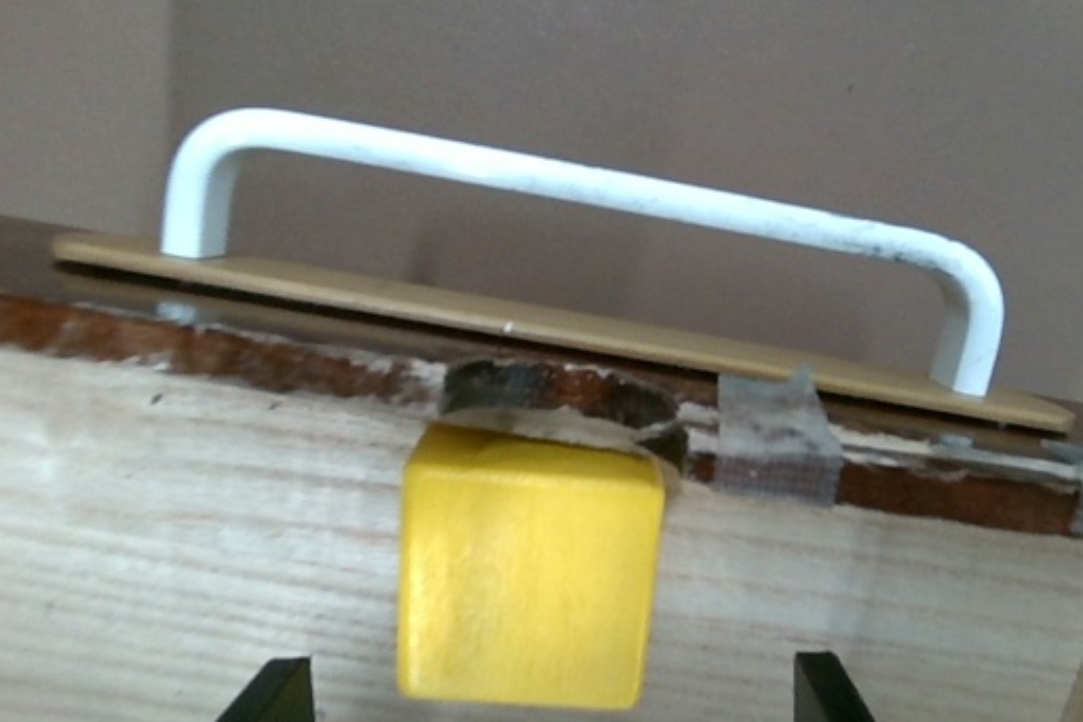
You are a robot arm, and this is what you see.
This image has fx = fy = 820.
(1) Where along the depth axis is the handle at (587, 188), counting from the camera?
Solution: The camera is 15.0cm from the handle at (587, 188).
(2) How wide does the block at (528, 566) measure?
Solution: That'd be about 4.7cm.
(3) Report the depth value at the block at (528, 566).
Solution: Somewhere near 15.0cm.
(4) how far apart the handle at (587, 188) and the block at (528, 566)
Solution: Just about 7.0cm.
